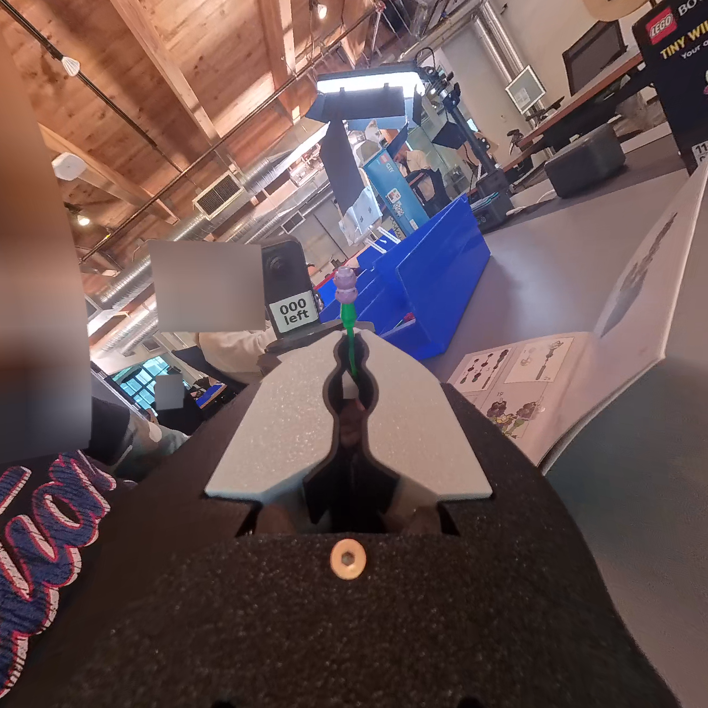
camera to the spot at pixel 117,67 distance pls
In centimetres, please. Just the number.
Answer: 262.0
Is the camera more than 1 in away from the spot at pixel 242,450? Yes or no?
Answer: Yes
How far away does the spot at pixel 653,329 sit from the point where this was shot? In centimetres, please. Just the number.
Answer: 7.2
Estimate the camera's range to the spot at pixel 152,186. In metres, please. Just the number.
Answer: 4.099
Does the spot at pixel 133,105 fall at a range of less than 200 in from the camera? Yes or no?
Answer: Yes
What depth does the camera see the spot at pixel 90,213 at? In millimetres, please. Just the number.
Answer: 3669
